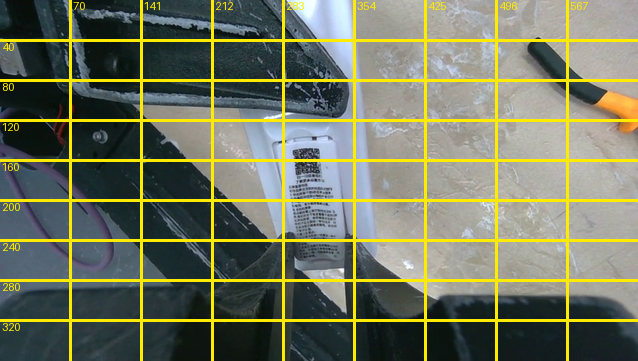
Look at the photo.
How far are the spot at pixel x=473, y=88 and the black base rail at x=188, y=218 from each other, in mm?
around 279 mm
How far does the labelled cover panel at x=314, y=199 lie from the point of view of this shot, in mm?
around 136 mm
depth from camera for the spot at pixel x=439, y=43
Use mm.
around 254 mm
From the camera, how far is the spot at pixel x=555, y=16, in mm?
around 235 mm
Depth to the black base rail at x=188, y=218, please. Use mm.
around 318 mm
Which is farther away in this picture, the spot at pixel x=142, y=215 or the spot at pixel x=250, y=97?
the spot at pixel x=142, y=215
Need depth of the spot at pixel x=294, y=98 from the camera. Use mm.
around 109 mm
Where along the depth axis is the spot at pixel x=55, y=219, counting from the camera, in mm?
around 354 mm
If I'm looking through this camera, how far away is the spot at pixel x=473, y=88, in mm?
around 251 mm
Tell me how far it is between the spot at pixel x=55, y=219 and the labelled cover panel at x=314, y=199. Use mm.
around 366 mm
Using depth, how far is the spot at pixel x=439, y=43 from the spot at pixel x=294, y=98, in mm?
around 194 mm
